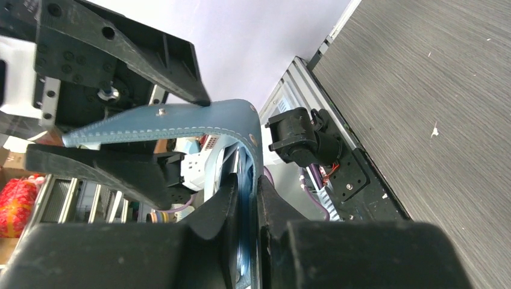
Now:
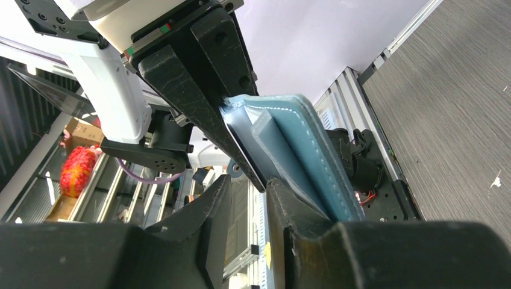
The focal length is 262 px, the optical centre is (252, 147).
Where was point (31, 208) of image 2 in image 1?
out of view
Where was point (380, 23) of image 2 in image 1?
[320, 13]
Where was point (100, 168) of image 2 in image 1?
[44, 200]
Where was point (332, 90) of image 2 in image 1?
[285, 80]
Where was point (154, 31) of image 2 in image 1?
moved
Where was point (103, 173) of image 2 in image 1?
[48, 204]
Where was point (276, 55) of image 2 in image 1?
[228, 50]
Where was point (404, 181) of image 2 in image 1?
[361, 148]
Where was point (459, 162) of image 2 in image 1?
[404, 122]
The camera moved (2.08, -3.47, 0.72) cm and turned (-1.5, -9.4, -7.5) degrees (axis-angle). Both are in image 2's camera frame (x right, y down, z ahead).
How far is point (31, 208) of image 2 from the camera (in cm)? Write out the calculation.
Match in image 1: out of view, so can't triangulate
Depth ≈ 334.5 cm
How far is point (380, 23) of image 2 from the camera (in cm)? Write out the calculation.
Match in image 1: (320, 13)
Lens distortion: small
Corrected for the turn = (320, 13) rotated by (1.5, 9.4, 7.5) degrees = (389, 9)
Shift in y = 9 - 23 = -14 px
Pixels from centre = 9 - 147 = -138 px
Depth = (focal length * move down - pixels from centre * move ahead) / shift = (262 * (-3.47) - (-138) * 0.72) / (-14) = (-909.14 - (-99.36)) / (-14) = -809.78 / (-14) = 57.8 cm
